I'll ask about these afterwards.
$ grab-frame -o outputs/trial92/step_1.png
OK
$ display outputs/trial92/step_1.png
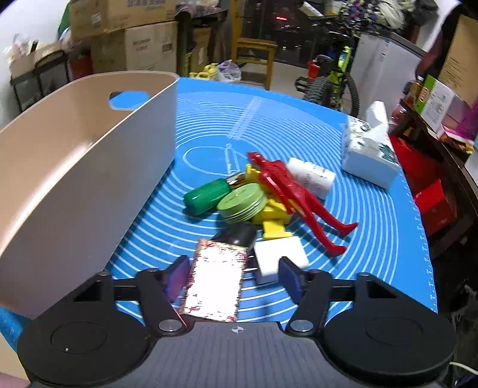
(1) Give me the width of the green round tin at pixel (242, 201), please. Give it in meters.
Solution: 0.050 meters
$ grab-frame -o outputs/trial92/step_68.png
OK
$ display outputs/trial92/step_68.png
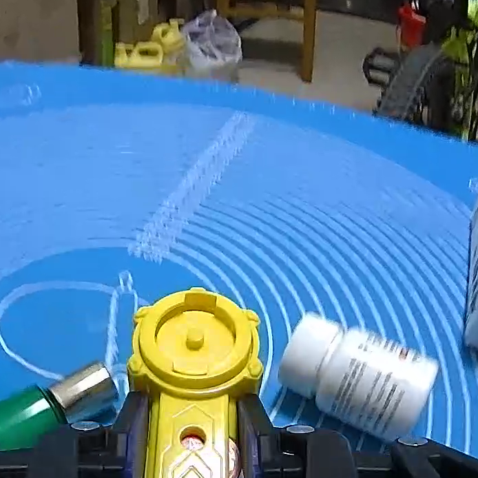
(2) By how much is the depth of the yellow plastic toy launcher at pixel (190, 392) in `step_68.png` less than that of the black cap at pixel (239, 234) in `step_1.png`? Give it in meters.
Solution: 0.075 meters
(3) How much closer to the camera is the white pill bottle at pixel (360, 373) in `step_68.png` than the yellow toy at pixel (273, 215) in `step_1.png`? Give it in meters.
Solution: 0.045 meters
